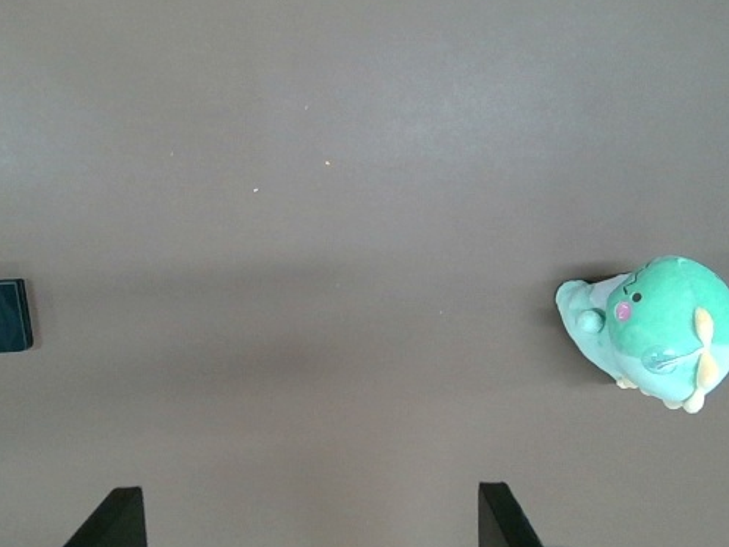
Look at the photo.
Operator: If I'm looking through this camera, how far away is pixel column 16, row 538, in centimetres?
Robot: 69.2
Operator: Depth estimate for pixel column 245, row 175, please. Use centimetres.
Robot: 61.2
Operator: Looking at this photo, what's the depth of pixel column 57, row 78, in centimetres?
Robot: 59.7
